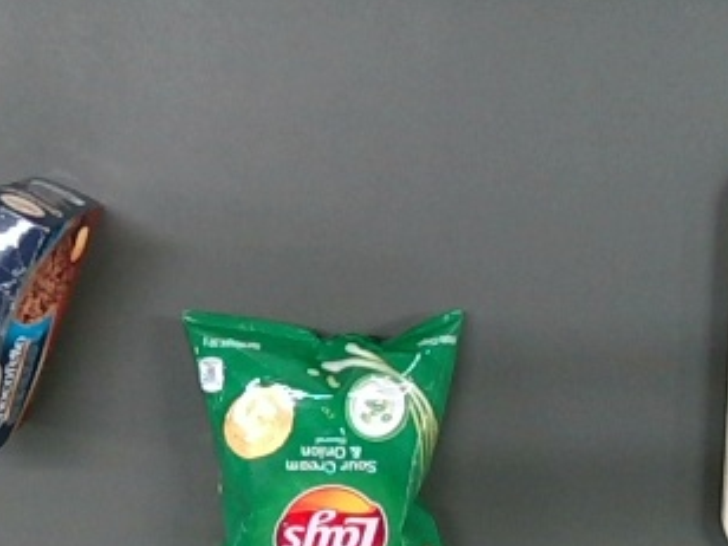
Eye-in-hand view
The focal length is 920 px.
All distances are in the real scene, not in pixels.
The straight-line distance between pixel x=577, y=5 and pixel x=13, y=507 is 457 mm.
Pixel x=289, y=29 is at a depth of 531 mm.
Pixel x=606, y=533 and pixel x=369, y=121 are 302 mm apart.
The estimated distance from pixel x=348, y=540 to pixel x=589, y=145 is 268 mm.
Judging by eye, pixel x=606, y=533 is 595 mm from the camera.
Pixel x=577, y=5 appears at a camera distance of 543 mm.
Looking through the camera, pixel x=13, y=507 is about 560 mm away.
